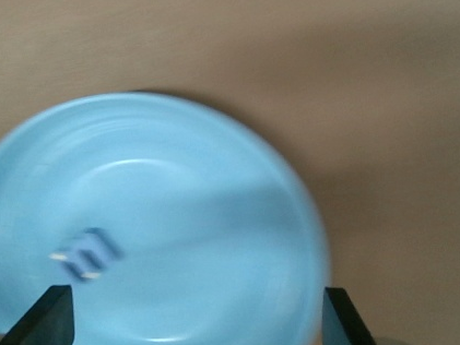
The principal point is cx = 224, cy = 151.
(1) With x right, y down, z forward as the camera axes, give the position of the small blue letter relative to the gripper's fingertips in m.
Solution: [-0.066, -0.003, 0.078]
